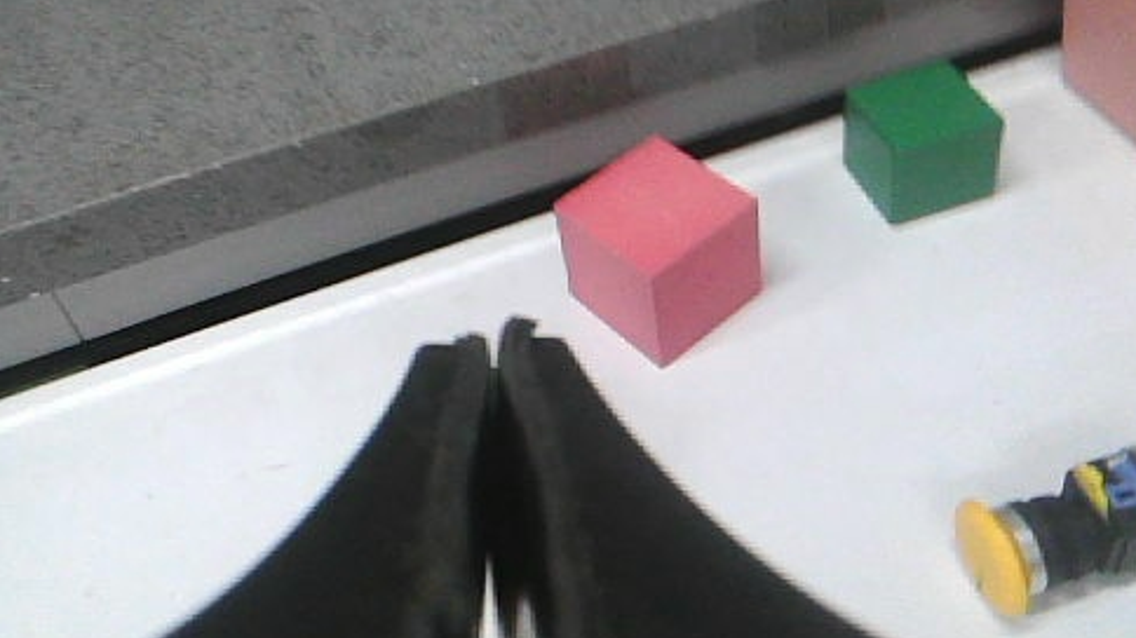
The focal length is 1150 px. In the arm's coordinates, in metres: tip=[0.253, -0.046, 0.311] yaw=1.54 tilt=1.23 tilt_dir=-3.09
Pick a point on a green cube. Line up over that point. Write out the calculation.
Green cube: at (921, 130)
Where the gripper would land: below the image
Offset right in the image ≈ 0.142 m
Offset up in the image ≈ 0.317 m
Image right, in the arm's axes = (cos(yaw), sin(yaw)) = (cos(1.54), sin(1.54)) = (0.031, 1.000)
Image up, in the arm's axes = (-sin(yaw), cos(yaw)) = (-1.000, 0.031)
Move = offset right × image right + offset up × image up = 0.142 × (0.031, 1.000) + 0.317 × (-1.000, 0.031) = (-0.313, 0.152) m
Goal = tip + move = (0.253, -0.046) + (-0.313, 0.152) = (-0.060, 0.106) m
Distance to move = √((-0.313)² + 0.152²) = 0.348 m
Lined up before moving (within 0.02 m)? 0.348 ≥ 0.02, so no
